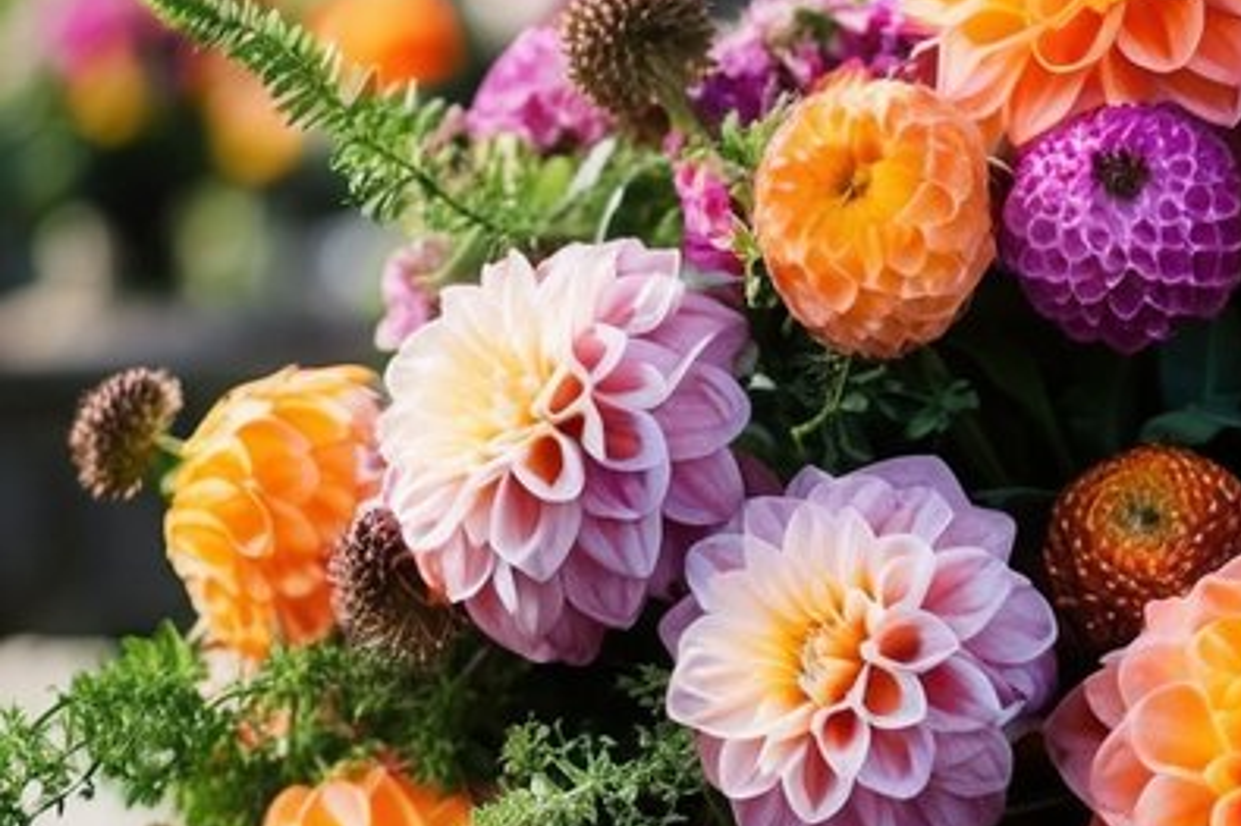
Q1. What's the depth to the pink dahlia at <563, 438>?
A. 4.2 feet
B. 0.4 feet
C. 1.9 feet
D. 0.9 feet
A1. A. 4.2 feet

Q2. how about the spot at <400, 149>, is it farther than 6 feet from the camera
A. Yes
B. No
A2. B. No

Q3. Tell me how far into the scene the spot at <1230, 799> sits, measured from the camera.
A. 2.7 feet
B. 1.2 feet
C. 4.1 feet
D. 1.8 feet
A3. C. 4.1 feet

Q4. Estimate depth: the spot at <406, 604>.
A. 4.3 feet
B. 6.8 feet
C. 2.8 feet
A4. A. 4.3 feet

Q5. Report the depth value at the spot at <284, 504>.
A. 39.2 feet
B. 19.0 feet
C. 9.2 feet
D. 4.4 feet
A5. D. 4.4 feet

Q6. If you measured straight from the spot at <1230, 799> to the pink dahlia at <563, 438> with a ruler, what would you get?
A. 0.3 feet
B. 0.5 feet
A6. B. 0.5 feet

Q7. How far off is the spot at <284, 504> from the spot at <400, 149>?
A. 0.4 feet
B. 0.6 feet
C. 0.9 feet
D. 0.3 feet
A7. D. 0.3 feet

